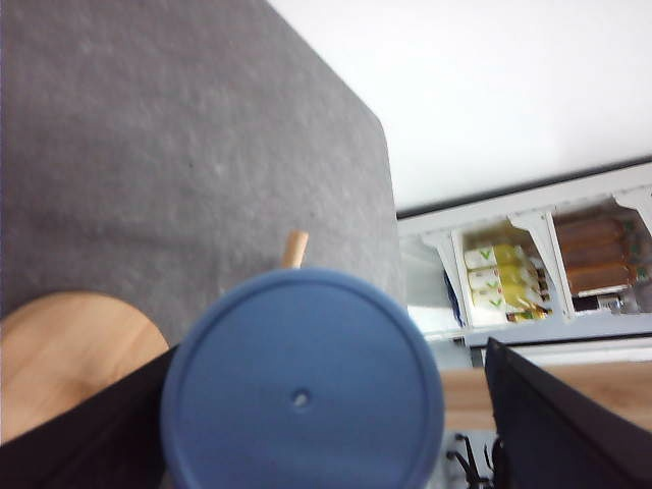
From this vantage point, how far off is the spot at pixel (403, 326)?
9.5 centimeters
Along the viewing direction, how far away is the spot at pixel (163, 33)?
44.0 centimeters
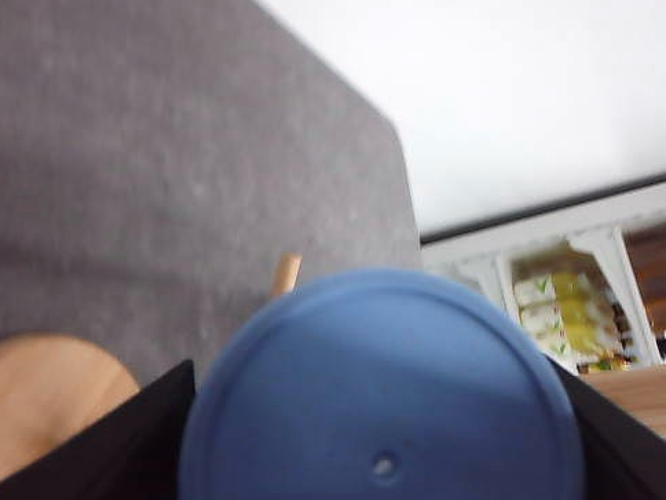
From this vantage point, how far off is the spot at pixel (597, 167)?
141.8 centimeters
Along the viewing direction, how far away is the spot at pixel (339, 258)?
75.8 centimeters
